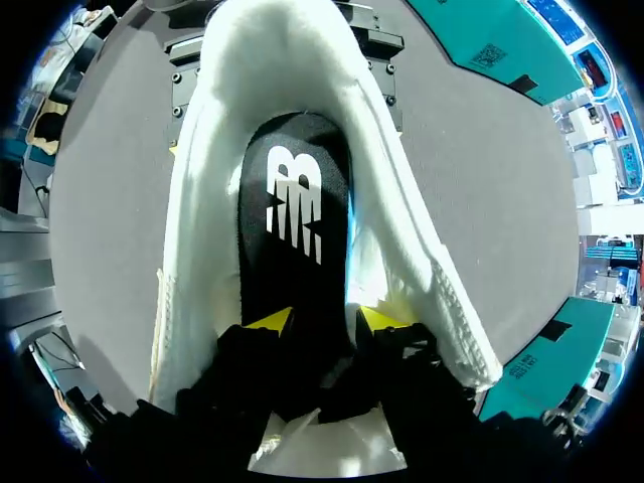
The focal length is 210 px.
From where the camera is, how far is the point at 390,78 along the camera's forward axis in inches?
3.77

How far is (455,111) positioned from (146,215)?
11.89 inches

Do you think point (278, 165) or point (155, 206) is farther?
point (155, 206)

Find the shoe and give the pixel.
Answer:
(403,231)

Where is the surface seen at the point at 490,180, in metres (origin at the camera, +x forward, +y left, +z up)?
(0.165, -0.166, 0.052)

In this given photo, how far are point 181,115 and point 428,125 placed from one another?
0.186 meters

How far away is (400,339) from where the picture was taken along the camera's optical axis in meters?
0.069

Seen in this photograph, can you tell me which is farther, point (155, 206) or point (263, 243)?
point (155, 206)

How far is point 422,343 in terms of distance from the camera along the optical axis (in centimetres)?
6.5

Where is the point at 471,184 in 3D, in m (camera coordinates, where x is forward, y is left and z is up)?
(0.162, -0.134, 0.044)

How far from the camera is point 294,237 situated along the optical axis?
106 millimetres

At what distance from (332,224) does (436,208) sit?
0.333ft

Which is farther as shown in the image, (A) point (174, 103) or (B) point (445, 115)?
(B) point (445, 115)

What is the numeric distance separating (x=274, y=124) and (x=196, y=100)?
0.161 feet

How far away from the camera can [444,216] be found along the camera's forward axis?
157 mm

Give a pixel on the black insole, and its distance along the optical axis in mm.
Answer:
(297, 201), 104 mm

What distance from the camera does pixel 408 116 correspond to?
15.6 centimetres

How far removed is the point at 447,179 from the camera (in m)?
0.158

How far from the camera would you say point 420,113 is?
15.7cm
